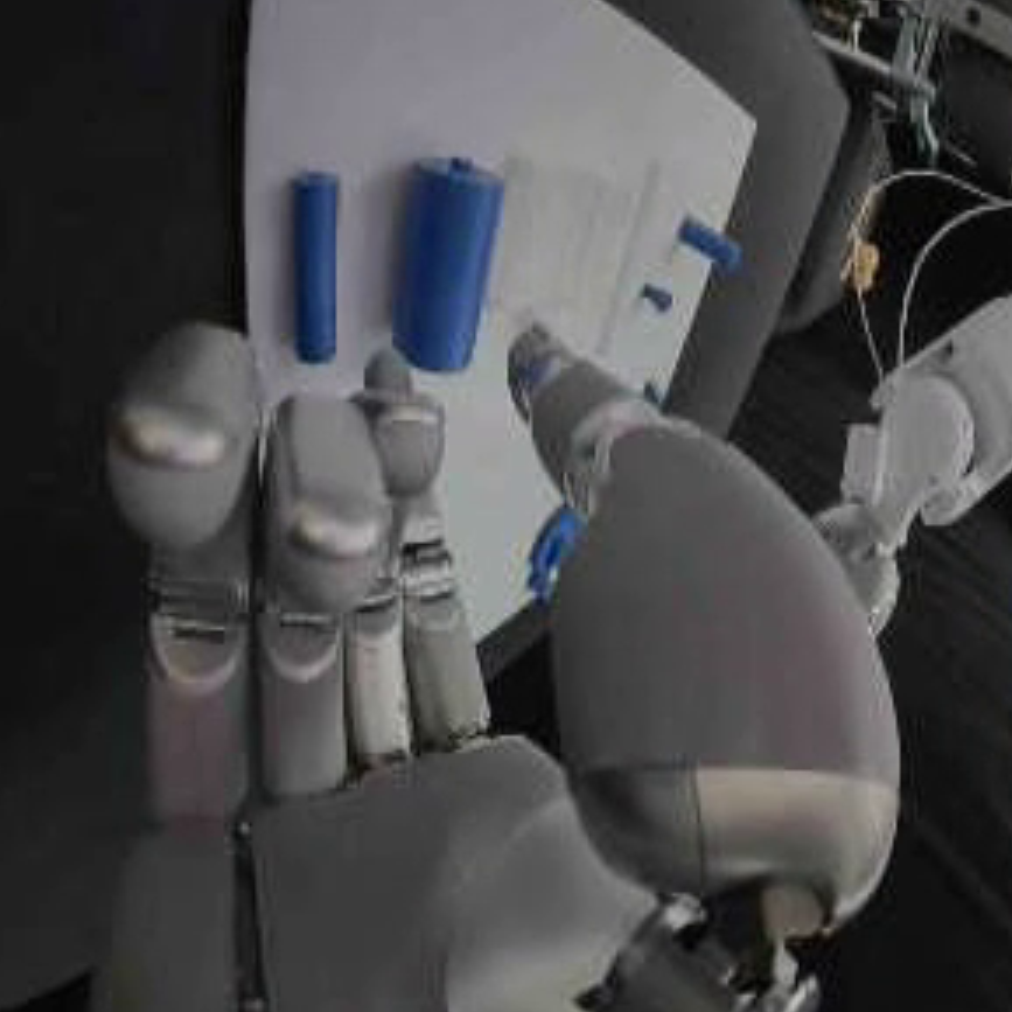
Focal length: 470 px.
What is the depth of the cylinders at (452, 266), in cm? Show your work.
True size: about 3.1 cm
Opposite edges: (401, 256), (487, 273)
Apparent size = sqrt((487 - 401)^2 + (273 - 256)^2) = 88 px
Depth = focal length * true size / apparent size = 470 * 3.1 / 88 = 16.6 cm
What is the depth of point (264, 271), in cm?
13.8
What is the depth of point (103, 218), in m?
0.100
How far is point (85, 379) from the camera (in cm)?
11.5
